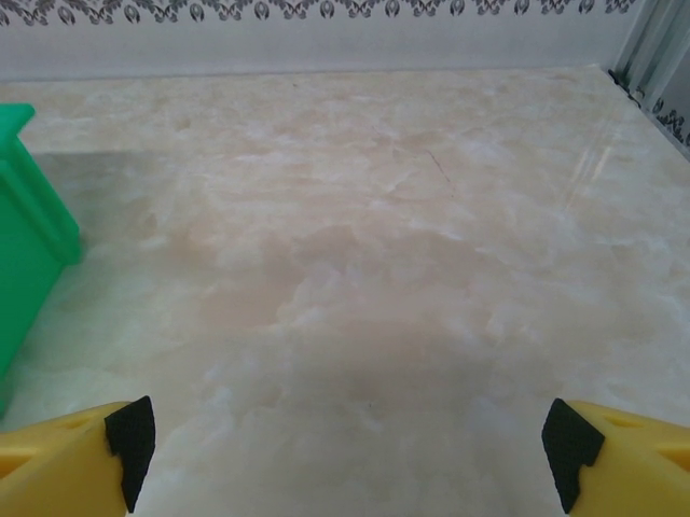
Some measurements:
1. Identify whether the green bin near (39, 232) is left or right of the gripper in the image. Reply in plain English.
Pretty sure it's left.
2. Quick check: fingertips to the green bin, along the approach axis, how far? Reply in plain English.
127 millimetres.
